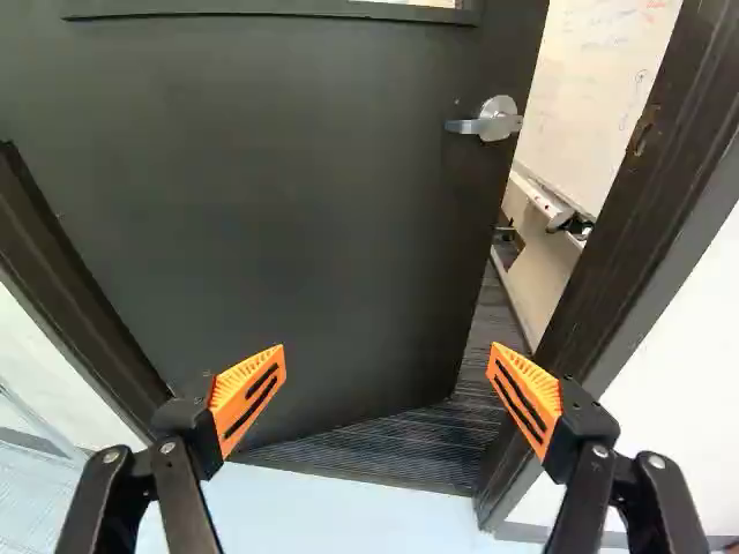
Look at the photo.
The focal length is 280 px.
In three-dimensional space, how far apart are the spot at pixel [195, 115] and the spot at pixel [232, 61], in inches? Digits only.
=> 4.0
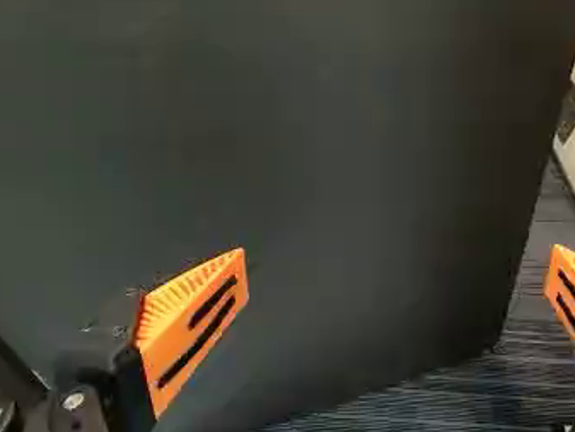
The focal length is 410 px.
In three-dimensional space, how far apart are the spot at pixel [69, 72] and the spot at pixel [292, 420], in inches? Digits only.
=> 34.9
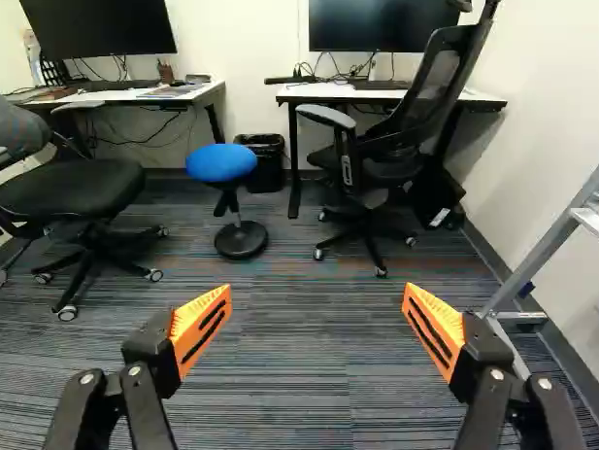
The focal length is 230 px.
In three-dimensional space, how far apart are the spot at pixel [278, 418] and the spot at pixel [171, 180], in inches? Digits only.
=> 83.9
